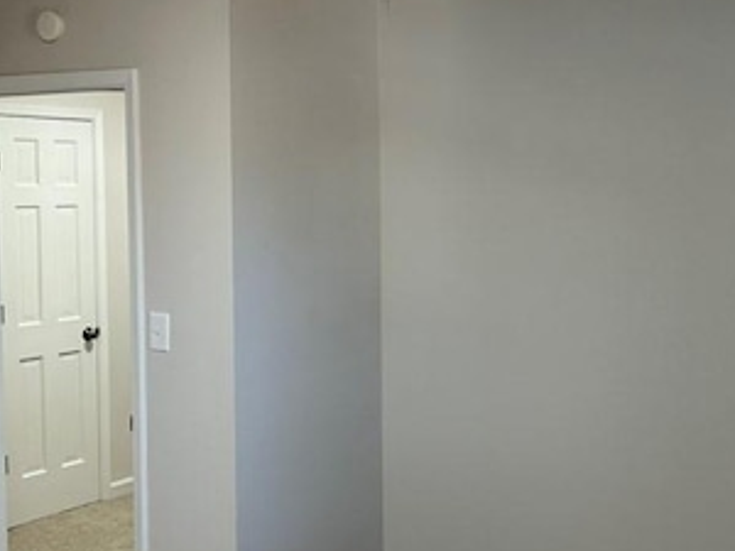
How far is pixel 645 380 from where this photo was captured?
11.6ft

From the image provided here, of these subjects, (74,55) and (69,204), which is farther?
(69,204)

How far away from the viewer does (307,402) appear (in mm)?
3785

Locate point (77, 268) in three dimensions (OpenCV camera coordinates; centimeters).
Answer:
(-149, -4, 602)

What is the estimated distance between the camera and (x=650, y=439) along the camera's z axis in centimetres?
355

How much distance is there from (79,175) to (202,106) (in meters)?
2.70

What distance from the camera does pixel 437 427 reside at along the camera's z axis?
13.2 feet

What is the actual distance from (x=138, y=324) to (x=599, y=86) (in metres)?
1.67

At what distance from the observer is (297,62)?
367 cm

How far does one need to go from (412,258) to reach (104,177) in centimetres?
263

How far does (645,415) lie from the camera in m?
3.55

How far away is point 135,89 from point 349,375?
1199 millimetres

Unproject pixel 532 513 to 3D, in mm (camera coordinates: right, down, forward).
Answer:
(573, 824, 3816)

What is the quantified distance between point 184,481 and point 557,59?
1.82m

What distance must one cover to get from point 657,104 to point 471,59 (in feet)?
2.29

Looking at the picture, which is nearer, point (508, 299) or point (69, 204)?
point (508, 299)

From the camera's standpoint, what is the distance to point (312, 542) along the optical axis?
12.6 ft

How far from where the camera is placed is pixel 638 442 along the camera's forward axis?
3.57 metres

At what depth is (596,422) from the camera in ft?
12.0

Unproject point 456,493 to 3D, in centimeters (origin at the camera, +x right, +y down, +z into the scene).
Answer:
(32, 78, 399)

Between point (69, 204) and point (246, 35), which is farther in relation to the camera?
point (69, 204)
